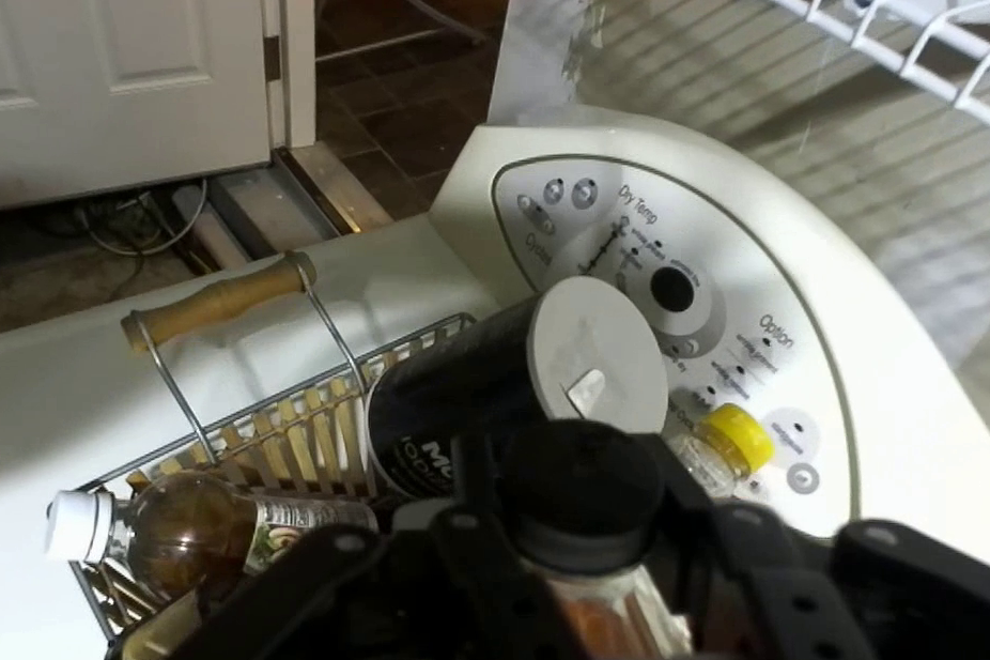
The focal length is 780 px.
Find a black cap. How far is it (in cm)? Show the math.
Location: (579, 485)
Endpoints: (501, 497), (661, 497)
Span in pixels = 661 − 501 = 160 px
Real span ≈ 2.9 cm
Depth = focal length × real span ÷ span in pixels = 780 × 2.9 ÷ 160 = 14.1 cm
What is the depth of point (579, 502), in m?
0.142
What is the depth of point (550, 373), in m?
0.330
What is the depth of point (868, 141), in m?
0.682
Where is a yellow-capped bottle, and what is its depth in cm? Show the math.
Location: (722, 450)
Endpoints: (702, 419), (747, 476)
Span in pixels = √((747 − 702)² + (476 − 419)²) = 73 px
Real span ≈ 3.3 cm
Depth = focal length × real span ÷ span in pixels = 780 × 3.3 ÷ 73 = 35.3 cm
